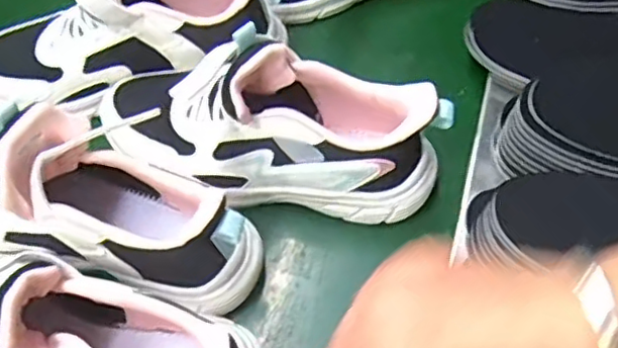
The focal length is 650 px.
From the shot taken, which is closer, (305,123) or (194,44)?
(305,123)

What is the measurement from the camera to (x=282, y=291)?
0.48 meters

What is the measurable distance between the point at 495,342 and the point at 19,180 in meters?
0.30

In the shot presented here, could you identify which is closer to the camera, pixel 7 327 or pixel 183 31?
pixel 7 327

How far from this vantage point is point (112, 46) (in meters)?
0.50

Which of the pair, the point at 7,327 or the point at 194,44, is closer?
the point at 7,327

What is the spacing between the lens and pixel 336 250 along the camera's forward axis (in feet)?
1.62

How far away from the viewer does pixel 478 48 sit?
532mm

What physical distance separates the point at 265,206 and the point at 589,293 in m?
0.30

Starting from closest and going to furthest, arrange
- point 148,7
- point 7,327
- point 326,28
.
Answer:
point 7,327
point 148,7
point 326,28

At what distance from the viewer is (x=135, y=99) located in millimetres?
514

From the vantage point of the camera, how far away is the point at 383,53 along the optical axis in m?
0.59

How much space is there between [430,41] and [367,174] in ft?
0.65

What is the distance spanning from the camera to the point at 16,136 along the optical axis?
38.0 centimetres

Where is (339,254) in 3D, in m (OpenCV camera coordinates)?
(0.024, 0.061, 0.494)

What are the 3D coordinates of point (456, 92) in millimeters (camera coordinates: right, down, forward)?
(128, -71, 561)

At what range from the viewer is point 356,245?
1.627ft

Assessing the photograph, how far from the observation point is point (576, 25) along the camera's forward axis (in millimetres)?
527

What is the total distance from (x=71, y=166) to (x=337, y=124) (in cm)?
20.1

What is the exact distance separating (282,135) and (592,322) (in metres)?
0.25

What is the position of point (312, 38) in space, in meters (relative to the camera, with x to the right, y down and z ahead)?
(0.003, -0.124, 0.597)

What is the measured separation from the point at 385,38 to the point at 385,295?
0.37 meters

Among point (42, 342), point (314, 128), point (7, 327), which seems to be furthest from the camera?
point (314, 128)
